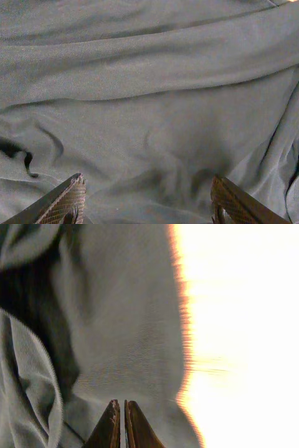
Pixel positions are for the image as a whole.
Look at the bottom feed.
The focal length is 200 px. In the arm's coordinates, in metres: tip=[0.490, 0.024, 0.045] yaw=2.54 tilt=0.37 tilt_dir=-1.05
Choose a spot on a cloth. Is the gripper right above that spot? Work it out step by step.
Cloth: pixel (115, 317)
Spot straight below the gripper: (150, 367)
Gap right in the image ≈ -0.026 m
Gap up in the image ≈ 0.033 m
Image right, in the arm's axes = (cos(yaw), sin(yaw)) = (cos(2.54), sin(2.54)) = (-0.824, 0.566)
Image up, in the arm's axes = (-sin(yaw), cos(yaw)) = (-0.566, -0.824)
Move = gap right · image right + gap up · image up = -0.026 · (-0.824, 0.566) + 0.033 · (-0.566, -0.824) = (0.003, -0.042) m
Target = tip + move = (0.490, 0.024) + (0.003, -0.042) = (0.493, -0.018) m
Distance to move = √(0.003² + (-0.042)²) = 0.042 m
Lined up (within 0.02 m)? 0.042 ≥ 0.02, so no
